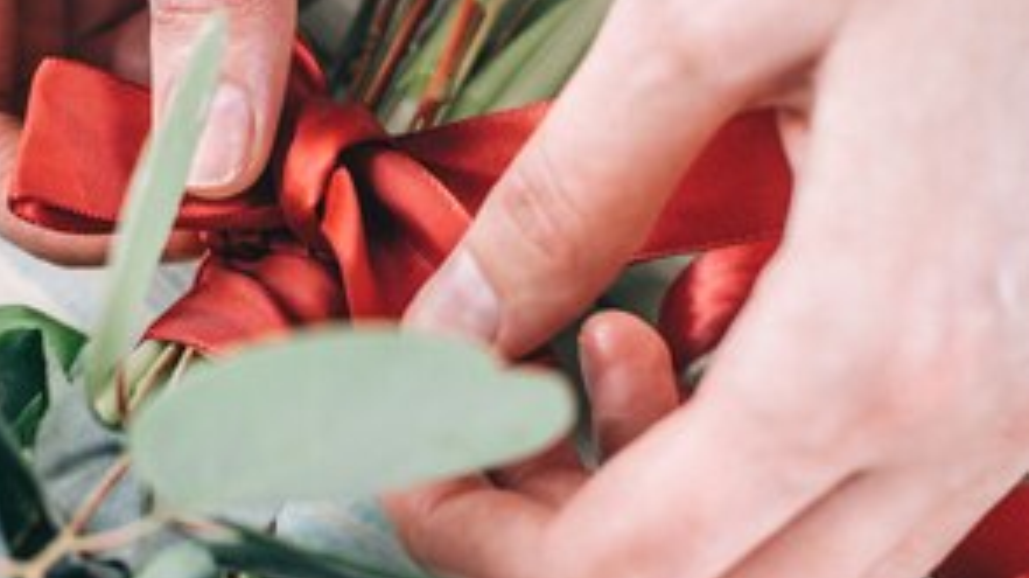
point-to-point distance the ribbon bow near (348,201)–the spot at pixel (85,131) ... 4.4 centimeters
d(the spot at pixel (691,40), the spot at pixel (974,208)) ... 4.6 centimeters
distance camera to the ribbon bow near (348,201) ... 47.9 centimeters
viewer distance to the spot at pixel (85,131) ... 48.8 centimeters
